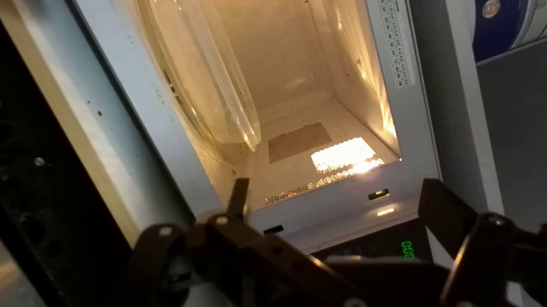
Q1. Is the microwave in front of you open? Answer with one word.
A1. Yes

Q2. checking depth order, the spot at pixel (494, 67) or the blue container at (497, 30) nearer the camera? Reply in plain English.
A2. the blue container at (497, 30)

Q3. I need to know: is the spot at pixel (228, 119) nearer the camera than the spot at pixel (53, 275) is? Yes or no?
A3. No

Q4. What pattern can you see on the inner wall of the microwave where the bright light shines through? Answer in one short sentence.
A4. It has a pattern of many small holes.

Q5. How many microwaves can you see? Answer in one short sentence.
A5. I can see one microwave.

